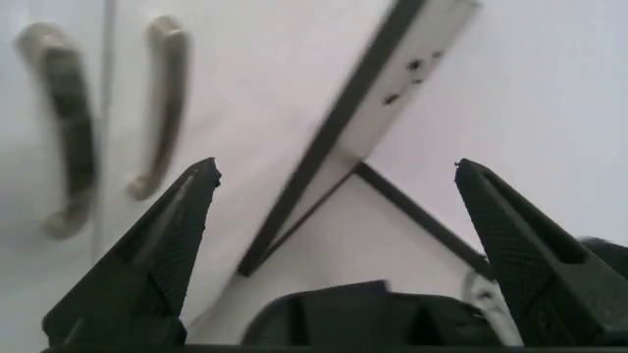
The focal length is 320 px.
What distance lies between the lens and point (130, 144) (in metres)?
0.18

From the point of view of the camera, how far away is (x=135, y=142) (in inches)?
7.36

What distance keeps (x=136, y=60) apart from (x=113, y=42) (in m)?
0.01

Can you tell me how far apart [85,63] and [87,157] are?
4.2cm

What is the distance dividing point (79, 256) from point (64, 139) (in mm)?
91

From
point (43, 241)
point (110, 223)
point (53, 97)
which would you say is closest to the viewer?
point (53, 97)

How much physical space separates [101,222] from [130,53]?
0.10 m

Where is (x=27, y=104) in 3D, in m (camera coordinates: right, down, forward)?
(-0.113, -0.031, 0.128)

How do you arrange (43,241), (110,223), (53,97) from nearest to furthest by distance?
1. (53,97)
2. (43,241)
3. (110,223)

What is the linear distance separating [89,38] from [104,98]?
1.13 inches

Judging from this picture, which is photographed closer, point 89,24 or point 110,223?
point 89,24

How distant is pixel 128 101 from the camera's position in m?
0.17

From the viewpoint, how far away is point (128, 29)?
14.9 cm

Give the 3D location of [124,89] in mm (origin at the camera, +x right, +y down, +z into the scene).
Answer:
(-96, -47, 164)

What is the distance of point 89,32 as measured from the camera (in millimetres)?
137

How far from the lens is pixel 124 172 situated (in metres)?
0.19

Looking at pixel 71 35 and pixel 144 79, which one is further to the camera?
pixel 144 79

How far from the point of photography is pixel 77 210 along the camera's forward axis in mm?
164

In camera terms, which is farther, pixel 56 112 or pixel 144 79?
pixel 144 79

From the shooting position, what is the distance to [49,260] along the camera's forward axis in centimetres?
17.4

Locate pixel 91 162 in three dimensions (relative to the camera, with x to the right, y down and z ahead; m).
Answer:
(-0.104, -0.009, 0.152)

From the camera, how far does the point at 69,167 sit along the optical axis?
14.7 cm

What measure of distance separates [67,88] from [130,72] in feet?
0.12
